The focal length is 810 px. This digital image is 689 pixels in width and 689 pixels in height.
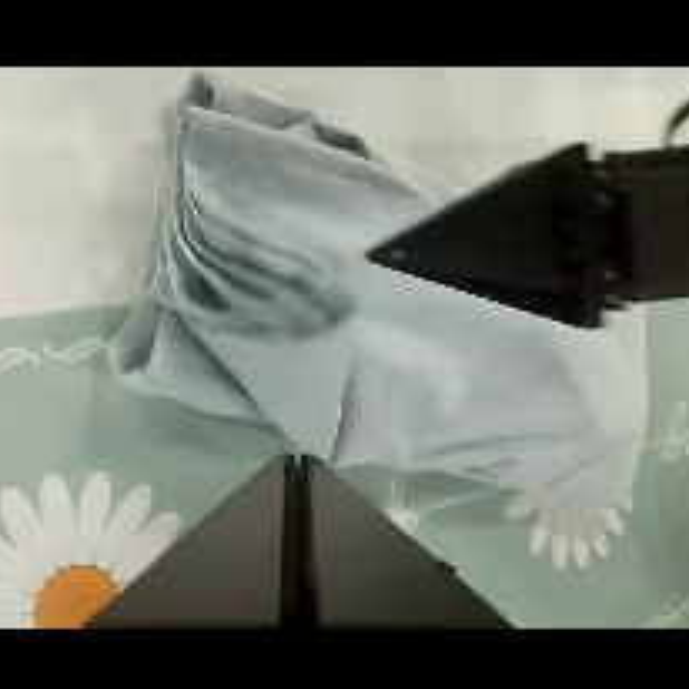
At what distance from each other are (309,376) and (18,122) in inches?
7.39

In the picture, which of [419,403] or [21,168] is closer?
[21,168]

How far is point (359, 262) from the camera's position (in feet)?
1.489

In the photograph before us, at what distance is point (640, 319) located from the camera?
1.847 ft

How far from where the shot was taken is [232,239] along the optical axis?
16.34 inches

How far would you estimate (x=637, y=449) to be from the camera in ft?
1.798

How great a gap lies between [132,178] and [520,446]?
27.6cm

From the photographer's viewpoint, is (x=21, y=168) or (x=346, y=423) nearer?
(x=21, y=168)

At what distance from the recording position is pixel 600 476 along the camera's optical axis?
0.527m

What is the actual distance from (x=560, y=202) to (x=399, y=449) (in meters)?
0.198

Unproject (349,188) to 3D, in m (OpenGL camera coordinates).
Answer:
(0.003, 0.088, -0.458)

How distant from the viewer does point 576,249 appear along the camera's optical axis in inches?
11.47

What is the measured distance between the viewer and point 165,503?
0.376 m

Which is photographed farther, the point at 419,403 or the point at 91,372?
the point at 419,403

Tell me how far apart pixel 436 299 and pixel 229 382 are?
14.4 centimetres

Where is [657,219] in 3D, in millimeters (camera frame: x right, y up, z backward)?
(110, 44, -288)

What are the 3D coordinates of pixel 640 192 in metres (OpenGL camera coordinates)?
(0.104, 0.053, -0.287)

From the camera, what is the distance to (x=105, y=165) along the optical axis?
0.386 m

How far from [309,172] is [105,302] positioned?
0.139m

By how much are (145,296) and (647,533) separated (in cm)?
36.9

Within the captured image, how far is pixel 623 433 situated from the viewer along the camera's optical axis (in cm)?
54.5
